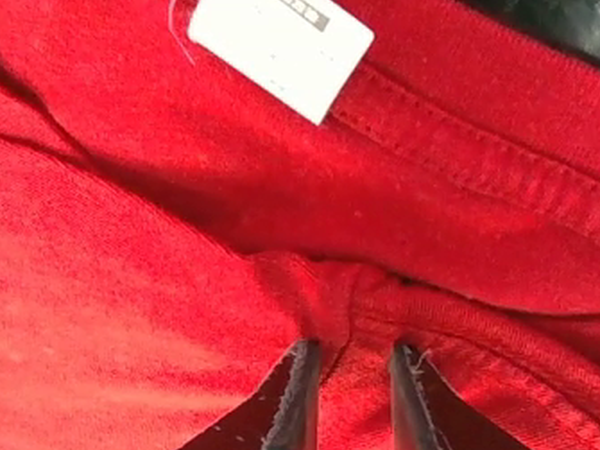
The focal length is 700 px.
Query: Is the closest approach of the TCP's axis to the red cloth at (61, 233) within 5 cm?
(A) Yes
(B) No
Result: B
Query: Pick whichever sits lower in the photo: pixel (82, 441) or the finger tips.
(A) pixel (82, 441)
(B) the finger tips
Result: A
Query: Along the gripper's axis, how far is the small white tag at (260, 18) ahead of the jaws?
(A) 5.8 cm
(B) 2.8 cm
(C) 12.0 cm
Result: B
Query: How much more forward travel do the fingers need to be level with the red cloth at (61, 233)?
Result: 2.2 cm
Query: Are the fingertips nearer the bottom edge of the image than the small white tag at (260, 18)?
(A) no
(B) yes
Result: B
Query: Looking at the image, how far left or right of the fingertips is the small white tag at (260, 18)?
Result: left: 1.5 cm
